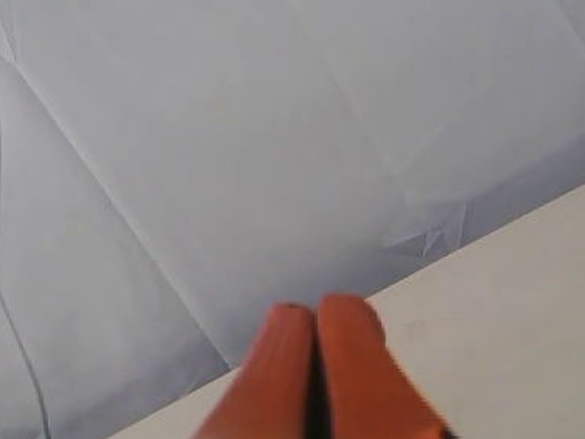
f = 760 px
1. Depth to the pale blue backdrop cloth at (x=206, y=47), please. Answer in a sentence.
The distance from the camera to the pale blue backdrop cloth at (x=206, y=47) is 0.703 metres.
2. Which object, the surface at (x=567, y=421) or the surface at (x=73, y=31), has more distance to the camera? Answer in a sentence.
For the surface at (x=567, y=421) versus the surface at (x=73, y=31), the deeper object is the surface at (x=73, y=31).
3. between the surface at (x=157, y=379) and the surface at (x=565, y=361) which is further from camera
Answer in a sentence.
Between the surface at (x=157, y=379) and the surface at (x=565, y=361), the one lying at greater depth is the surface at (x=157, y=379).
